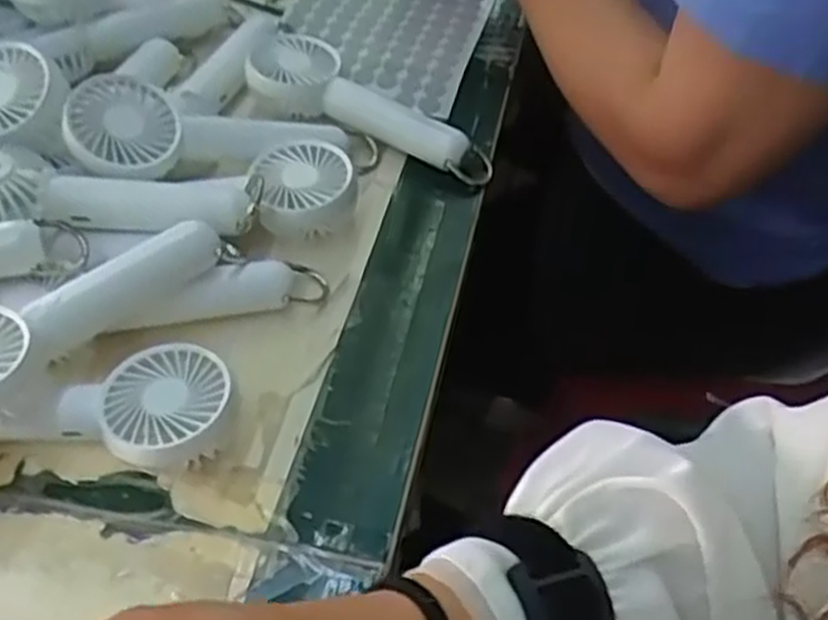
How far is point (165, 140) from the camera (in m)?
0.448
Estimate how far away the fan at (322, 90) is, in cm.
51.2
